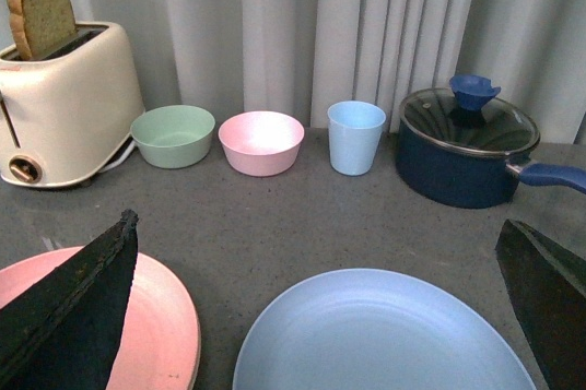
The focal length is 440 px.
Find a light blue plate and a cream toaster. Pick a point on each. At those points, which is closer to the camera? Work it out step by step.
Light blue plate: at (373, 330), depth ~ 37.9 cm
Cream toaster: at (57, 113), depth ~ 49.3 cm
Compare the depths: 37.9 < 49.3
Closer: light blue plate
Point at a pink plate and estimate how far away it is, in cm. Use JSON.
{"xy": [160, 347], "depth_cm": 35.3}
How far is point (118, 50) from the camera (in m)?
0.597
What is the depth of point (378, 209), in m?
0.524
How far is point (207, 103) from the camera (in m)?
0.699
